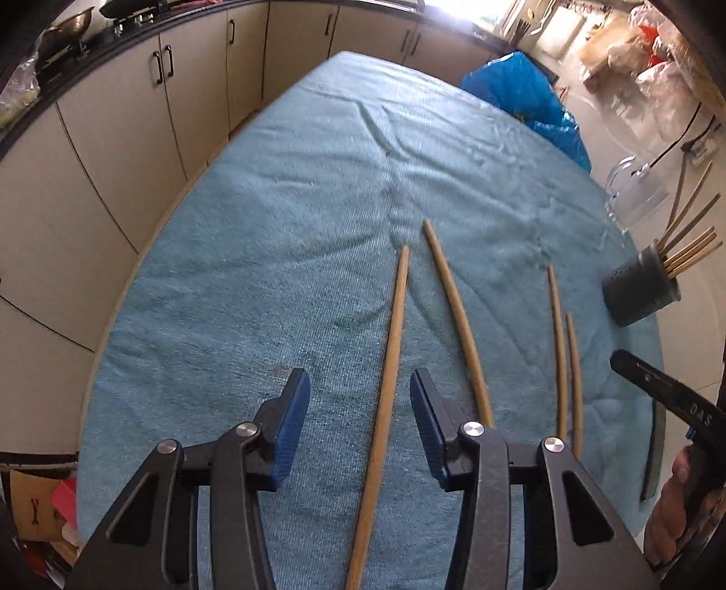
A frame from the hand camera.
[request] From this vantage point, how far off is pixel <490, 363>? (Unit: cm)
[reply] 17.2 centimetres
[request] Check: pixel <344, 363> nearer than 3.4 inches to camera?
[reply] Nope
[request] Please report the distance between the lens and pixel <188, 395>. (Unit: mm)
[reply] 119 millimetres
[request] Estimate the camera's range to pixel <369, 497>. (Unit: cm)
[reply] 12.0 centimetres
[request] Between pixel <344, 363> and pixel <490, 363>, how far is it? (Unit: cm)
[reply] 9.9 centimetres
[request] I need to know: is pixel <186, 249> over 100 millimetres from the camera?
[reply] Yep
